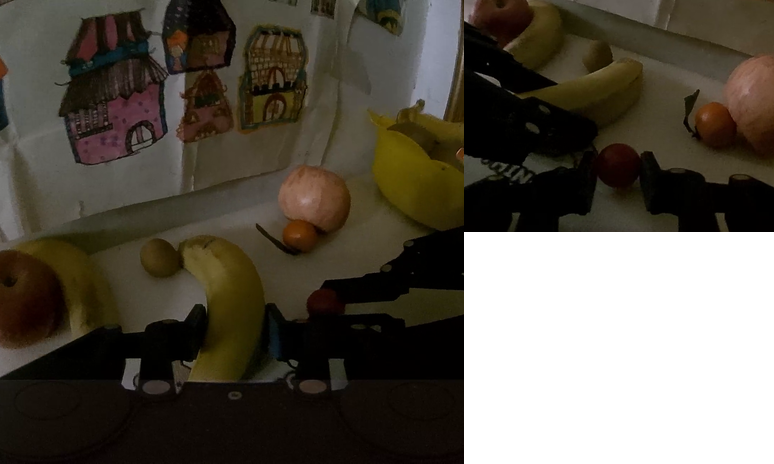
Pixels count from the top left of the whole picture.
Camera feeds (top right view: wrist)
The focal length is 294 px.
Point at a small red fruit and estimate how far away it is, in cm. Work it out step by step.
Pixel: (617, 165)
Endpoints: (618, 143), (618, 188)
Span in the image = 188 − 143 = 45 px
True span ≈ 2.3 cm
Distance = focal length × true span ÷ span in the image = 294 × 2.3 ÷ 45 = 15.0 cm
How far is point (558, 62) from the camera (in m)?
0.27
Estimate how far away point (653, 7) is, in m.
0.25
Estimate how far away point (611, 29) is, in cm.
29.1
